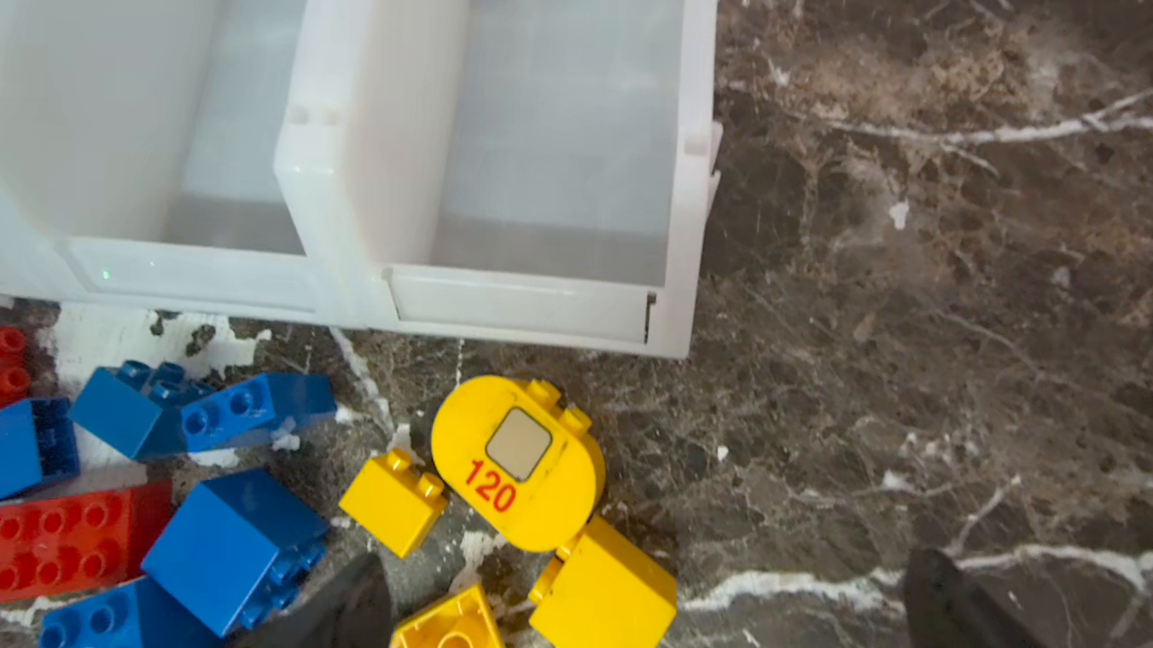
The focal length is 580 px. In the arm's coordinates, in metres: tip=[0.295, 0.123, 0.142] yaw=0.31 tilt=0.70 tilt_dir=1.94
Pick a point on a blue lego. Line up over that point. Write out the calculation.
Blue lego: at (231, 558)
Going straight down, the gripper lands at: (661, 480)
Error right in the picture ≈ -0.148 m
Error up in the picture ≈ -0.023 m
Picture right, in the arm's axes = (cos(yaw), sin(yaw)) = (cos(0.31), sin(0.31)) = (0.952, 0.305)
Picture up, in the arm's axes = (-sin(yaw), cos(yaw)) = (-0.305, 0.952)
Move = error right × picture right + error up × picture up = -0.148 × (0.952, 0.305) + (-0.023) × (-0.305, 0.952) = (-0.134, -0.067) m
New position = tip + move = (0.295, 0.123) + (-0.134, -0.067) = (0.161, 0.056) m
Distance to move = √((-0.134)² + (-0.067)²) = 0.150 m
Lined up already (within 0.02 m)? 0.150 ≥ 0.02, so no
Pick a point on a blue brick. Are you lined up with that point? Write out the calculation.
Blue brick: at (117, 640)
Going straight down, the gripper lands at: (661, 480)
Error right in the picture ≈ -0.177 m
Error up in the picture ≈ -0.045 m
Picture right, in the arm's axes = (cos(yaw), sin(yaw)) = (cos(0.31), sin(0.31)) = (0.952, 0.305)
Picture up, in the arm's axes = (-sin(yaw), cos(yaw)) = (-0.305, 0.952)
Move = error right × picture right + error up × picture up = -0.177 × (0.952, 0.305) + (-0.045) × (-0.305, 0.952) = (-0.155, -0.097) m
New position = tip + move = (0.295, 0.123) + (-0.155, -0.097) = (0.140, 0.026) m
Distance to move = √((-0.155)² + (-0.097)²) = 0.183 m
Lined up (within 0.02 m)? 0.183 ≥ 0.02, so no
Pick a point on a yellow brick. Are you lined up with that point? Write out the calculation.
Yellow brick: at (396, 498)
Going straight down, the gripper lands at: (661, 480)
Error right in the picture ≈ -0.101 m
Error up in the picture ≈ -0.006 m
Picture right, in the arm's axes = (cos(yaw), sin(yaw)) = (cos(0.31), sin(0.31)) = (0.952, 0.305)
Picture up, in the arm's axes = (-sin(yaw), cos(yaw)) = (-0.305, 0.952)
Move = error right × picture right + error up × picture up = -0.101 × (0.952, 0.305) + (-0.006) × (-0.305, 0.952) = (-0.094, -0.037) m
New position = tip + move = (0.295, 0.123) + (-0.094, -0.037) = (0.201, 0.086) m
Distance to move = √((-0.094)² + (-0.037)²) = 0.101 m
Lined up (within 0.02 m)? 0.101 ≥ 0.02, so no
